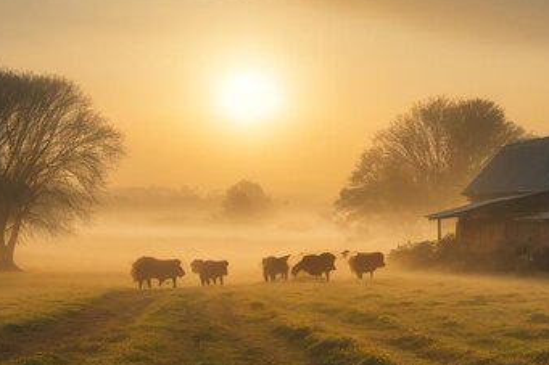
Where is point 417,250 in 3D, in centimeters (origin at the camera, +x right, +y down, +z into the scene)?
(1007, 476, 5632)

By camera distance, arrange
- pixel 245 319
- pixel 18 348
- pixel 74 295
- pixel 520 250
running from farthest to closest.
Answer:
pixel 520 250 > pixel 74 295 > pixel 245 319 > pixel 18 348

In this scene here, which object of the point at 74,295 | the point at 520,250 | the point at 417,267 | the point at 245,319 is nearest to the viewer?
the point at 245,319

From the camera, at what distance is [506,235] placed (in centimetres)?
4993

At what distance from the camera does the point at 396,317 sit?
24.8m

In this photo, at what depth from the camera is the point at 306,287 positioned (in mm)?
39173

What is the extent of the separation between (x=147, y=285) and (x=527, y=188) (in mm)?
26211

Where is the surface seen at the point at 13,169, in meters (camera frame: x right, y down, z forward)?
(-18.14, -0.88, 56.38)

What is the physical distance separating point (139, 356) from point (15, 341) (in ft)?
17.7

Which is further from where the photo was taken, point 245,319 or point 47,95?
point 47,95

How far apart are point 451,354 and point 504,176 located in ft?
145

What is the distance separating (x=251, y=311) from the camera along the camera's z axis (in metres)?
28.7

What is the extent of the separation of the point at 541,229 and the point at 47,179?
110 ft

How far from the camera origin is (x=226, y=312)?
28.6 meters

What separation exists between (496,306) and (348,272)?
32.1 metres

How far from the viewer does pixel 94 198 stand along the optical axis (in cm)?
5869

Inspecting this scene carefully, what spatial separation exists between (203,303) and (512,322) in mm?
13650

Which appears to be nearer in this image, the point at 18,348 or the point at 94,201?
the point at 18,348

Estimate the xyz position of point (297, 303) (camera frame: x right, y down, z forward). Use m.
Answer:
(0.86, 4.62, 30.68)

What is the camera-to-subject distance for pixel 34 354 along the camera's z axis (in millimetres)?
19326

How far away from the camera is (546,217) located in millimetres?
44500

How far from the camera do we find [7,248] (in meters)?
58.2
